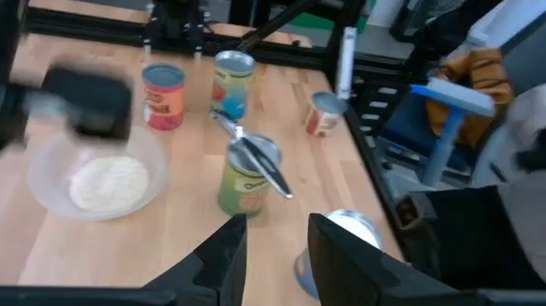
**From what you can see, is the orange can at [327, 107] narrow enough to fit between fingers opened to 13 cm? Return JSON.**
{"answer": true}

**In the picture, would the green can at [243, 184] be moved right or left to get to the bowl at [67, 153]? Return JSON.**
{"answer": "left"}

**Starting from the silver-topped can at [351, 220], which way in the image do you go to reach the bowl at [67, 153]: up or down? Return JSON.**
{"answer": "up"}

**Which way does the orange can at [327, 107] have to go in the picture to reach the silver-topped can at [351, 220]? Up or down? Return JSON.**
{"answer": "down"}

